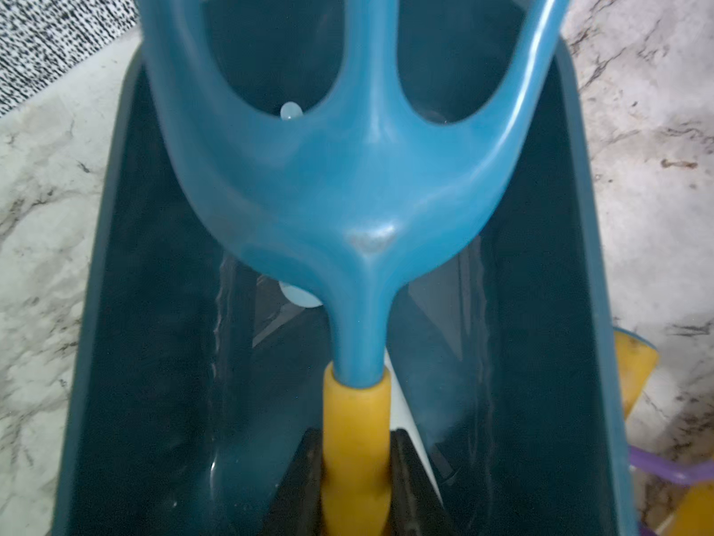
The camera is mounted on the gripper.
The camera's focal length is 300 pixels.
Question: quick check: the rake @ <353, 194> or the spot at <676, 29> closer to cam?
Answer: rake @ <353, 194>

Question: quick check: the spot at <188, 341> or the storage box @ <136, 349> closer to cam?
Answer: storage box @ <136, 349>

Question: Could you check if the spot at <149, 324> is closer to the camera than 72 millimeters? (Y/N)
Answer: N

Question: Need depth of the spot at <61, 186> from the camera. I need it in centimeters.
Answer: 16.8

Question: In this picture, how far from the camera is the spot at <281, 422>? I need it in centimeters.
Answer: 13.6

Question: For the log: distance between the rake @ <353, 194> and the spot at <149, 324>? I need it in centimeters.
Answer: 10.1

